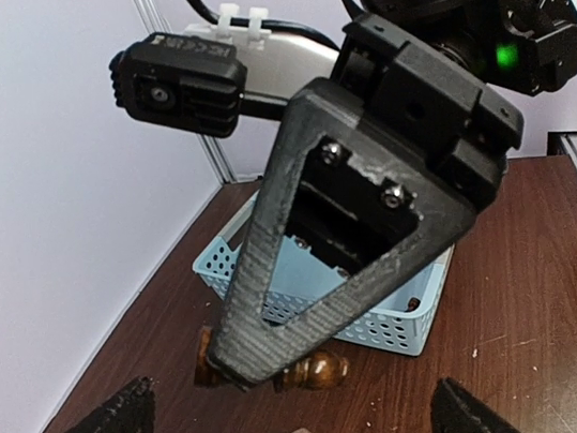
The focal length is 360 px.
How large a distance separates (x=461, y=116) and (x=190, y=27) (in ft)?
0.352

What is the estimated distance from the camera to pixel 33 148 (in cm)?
45.0

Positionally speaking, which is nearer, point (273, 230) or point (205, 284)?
point (273, 230)

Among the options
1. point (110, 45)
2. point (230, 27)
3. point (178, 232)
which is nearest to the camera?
point (230, 27)

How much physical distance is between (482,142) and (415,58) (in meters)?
0.032

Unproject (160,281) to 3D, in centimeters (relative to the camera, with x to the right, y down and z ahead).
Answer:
(-22.1, 11.1, 58.7)

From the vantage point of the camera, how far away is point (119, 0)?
1.903 ft

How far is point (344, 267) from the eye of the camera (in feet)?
0.426

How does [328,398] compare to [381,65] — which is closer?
[381,65]

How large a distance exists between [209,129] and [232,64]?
0.096ft

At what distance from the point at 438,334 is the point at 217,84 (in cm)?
33.2

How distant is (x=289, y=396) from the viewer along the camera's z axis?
0.344 metres

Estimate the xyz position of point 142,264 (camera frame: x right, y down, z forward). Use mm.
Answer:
(-271, 89, 631)

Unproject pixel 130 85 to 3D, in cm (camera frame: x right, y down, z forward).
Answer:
(-6.3, -5.2, 12.7)

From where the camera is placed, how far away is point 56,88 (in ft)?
1.571

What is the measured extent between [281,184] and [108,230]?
56.8 centimetres

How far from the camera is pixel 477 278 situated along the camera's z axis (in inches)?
14.80

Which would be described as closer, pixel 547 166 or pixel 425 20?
pixel 425 20

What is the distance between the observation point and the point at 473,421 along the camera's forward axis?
67 millimetres

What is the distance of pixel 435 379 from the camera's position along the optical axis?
0.302m

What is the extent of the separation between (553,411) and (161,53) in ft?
1.240

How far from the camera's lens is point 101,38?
0.551m

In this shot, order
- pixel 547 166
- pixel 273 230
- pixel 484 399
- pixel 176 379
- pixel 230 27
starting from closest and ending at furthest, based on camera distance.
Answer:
pixel 273 230 → pixel 230 27 → pixel 484 399 → pixel 176 379 → pixel 547 166
